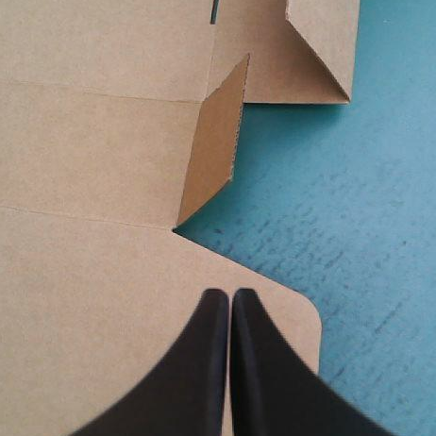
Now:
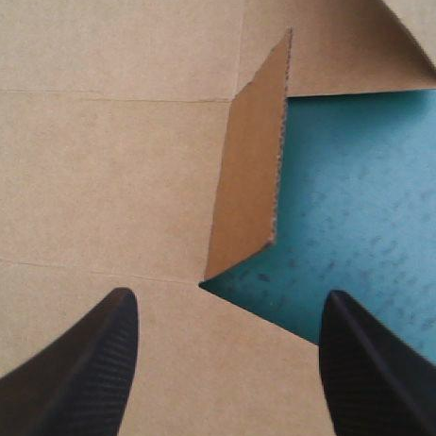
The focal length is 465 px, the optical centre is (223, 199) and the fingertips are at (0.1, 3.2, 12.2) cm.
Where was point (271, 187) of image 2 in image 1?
[231, 149]
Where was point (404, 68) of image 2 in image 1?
[323, 88]
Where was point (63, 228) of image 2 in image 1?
[67, 187]
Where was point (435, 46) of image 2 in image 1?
[342, 74]
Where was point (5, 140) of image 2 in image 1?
[19, 119]
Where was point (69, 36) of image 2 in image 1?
[76, 44]
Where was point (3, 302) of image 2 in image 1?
[15, 241]
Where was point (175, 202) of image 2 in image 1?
[156, 172]
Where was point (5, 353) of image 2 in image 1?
[13, 280]
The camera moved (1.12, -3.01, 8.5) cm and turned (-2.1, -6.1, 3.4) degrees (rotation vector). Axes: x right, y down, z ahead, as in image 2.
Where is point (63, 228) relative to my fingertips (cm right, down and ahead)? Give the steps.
In image 1: (67, 187)
Lens distortion: small
Without the rotation = (67, 187) rotated by (2.1, 6.1, -3.4) degrees = (119, 178)
Shift in x = 119 - 63 = 56 px
Pixels from centre = 119 - 223 = -104 px
Depth = (focal length * move right - pixels from centre * move ahead) / shift = (465 * 1.12 - (-104) * 8.5) / 56 = (520.8 - (-884)) / 56 = 1404.8 / 56 = 25.1 cm
Right of the camera = (x - centre x) * depth / focal length = (63 - 223) * 25.1 / 465 = -8.6 cm
Down from the camera = (y - centre y) * depth / focal length = (228 - 199) * 25.1 / 465 = 1.6 cm
Offset = (right, down, depth) - fingertips = (-8.6, 1.6, 25.1) - (0.1, 3.2, 12.2) = (-8.7, -1.6, 12.9) cm
Would closing now pinch that exact spot? no
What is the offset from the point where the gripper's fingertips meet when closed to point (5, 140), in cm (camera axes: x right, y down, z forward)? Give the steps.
In image 1: (19, 119)
Lens distortion: small
Without the rotation = (19, 119) rotated by (2.1, 6.1, -3.4) degrees = (70, 115)
Shift in x = 70 - 5 = 65 px
Pixels from centre = 70 - 223 = -153 px
Depth = (focal length * move right - pixels from centre * move ahead) / shift = (465 * 1.12 - (-153) * 8.5) / 65 = (520.8 - (-1300.5)) / 65 = 1821.3 / 65 = 28.0 cm
Right of the camera = (x - centre x) * depth / focal length = (5 - 223) * 28.0 / 465 = -13.1 cm
Down from the camera = (y - centre y) * depth / focal length = (140 - 199) * 28.0 / 465 = -3.6 cm
Offset = (right, down, depth) - fingertips = (-13.1, -3.6, 28.0) - (0.1, 3.2, 12.2) = (-13.2, -6.8, 15.8) cm
Would closing now pinch that exact spot? no
